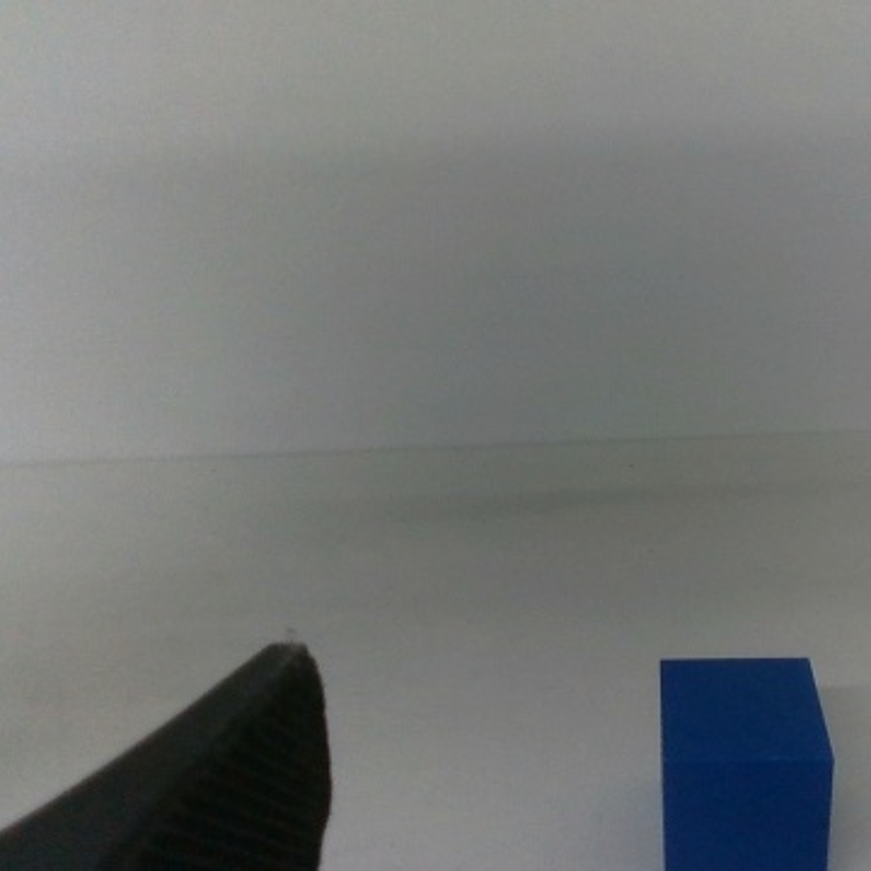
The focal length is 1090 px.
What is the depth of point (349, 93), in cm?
58.3
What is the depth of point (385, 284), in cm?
62.7
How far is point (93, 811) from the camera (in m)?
0.08
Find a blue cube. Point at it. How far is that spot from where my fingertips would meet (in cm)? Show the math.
Where the fingertips would meet: at (653, 736), depth ≈ 11.9 cm
Blue cube: at (743, 734), depth ≈ 32.5 cm
Ahead = object depth - fingertip depth = 32.5 - 11.9 = 20.6 cm
Right of the fingertips ≈ 4.0 cm
Down from the fingertips ≈ 5.5 cm
Total distance = √(ahead² + right² + down²) = √(20.6² + 4.0² + 5.5²) = 21.7 cm
